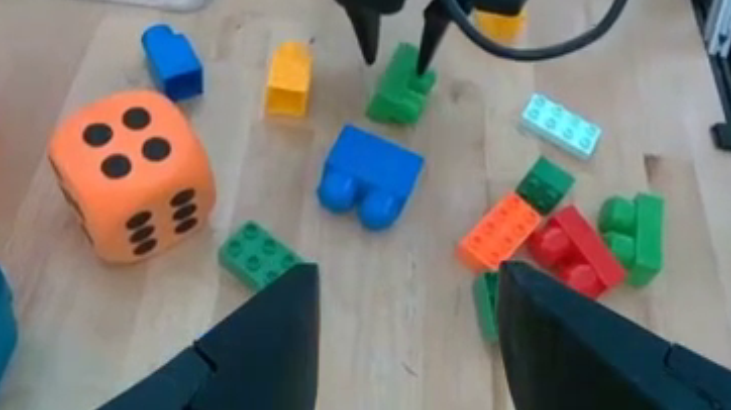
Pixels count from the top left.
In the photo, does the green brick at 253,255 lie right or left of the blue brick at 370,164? Left
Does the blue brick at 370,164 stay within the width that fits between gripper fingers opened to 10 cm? Yes
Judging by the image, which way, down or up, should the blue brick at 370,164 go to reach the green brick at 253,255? Down
